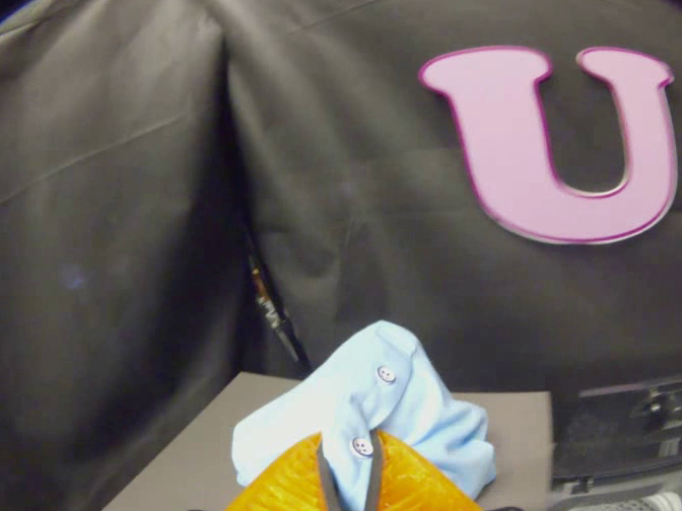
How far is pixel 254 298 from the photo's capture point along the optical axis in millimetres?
529

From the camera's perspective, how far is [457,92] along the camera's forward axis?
0.333m

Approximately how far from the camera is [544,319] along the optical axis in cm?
40.9

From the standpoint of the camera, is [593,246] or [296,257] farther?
[296,257]

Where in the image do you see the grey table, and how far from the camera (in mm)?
(179,481), 221 mm

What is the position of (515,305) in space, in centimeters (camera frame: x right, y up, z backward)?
(24.8, -7.5, -42.2)

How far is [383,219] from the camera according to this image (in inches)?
17.96

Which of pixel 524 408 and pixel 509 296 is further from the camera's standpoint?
pixel 509 296

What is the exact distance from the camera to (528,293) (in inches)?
15.96

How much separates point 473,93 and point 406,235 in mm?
238

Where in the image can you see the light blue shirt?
[376,398]

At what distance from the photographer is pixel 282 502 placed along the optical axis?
69 mm

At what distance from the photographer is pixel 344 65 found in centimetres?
37.5

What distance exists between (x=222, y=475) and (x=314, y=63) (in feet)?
1.855

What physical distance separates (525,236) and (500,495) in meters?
0.337

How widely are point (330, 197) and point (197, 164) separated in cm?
19.9

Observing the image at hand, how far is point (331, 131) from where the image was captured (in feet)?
1.404

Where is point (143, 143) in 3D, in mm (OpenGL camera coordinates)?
(-258, 180, -360)

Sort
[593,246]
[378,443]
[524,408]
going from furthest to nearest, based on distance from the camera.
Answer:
[593,246] → [524,408] → [378,443]
